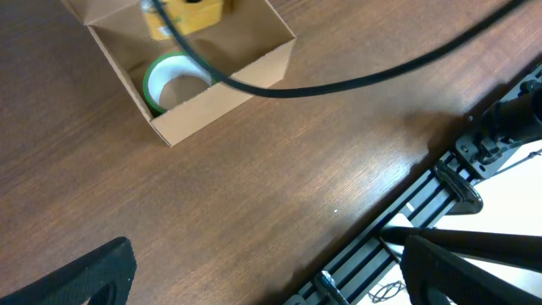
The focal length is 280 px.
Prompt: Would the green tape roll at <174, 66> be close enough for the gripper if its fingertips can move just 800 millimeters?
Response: Yes.

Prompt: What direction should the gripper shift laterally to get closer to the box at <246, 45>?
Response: Left.

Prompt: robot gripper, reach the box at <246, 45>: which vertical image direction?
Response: Up.

